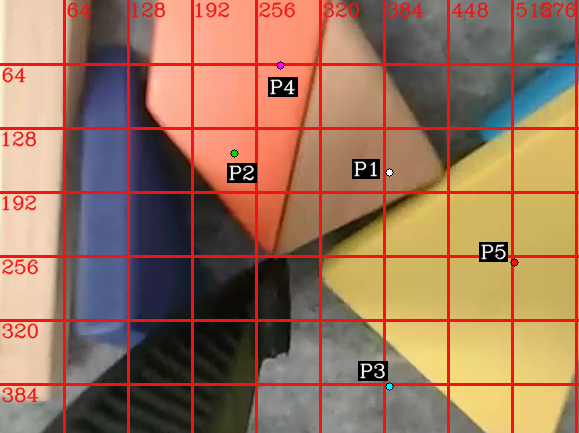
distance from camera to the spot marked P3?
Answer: 5.4 inches
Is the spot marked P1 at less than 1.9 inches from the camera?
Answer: no
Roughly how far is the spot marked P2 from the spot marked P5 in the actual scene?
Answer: 2.1 inches
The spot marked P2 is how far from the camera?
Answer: 4.2 inches
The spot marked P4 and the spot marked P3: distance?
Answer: 3.0 inches
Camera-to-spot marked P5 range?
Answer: 4.4 inches
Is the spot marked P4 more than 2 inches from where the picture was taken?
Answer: yes
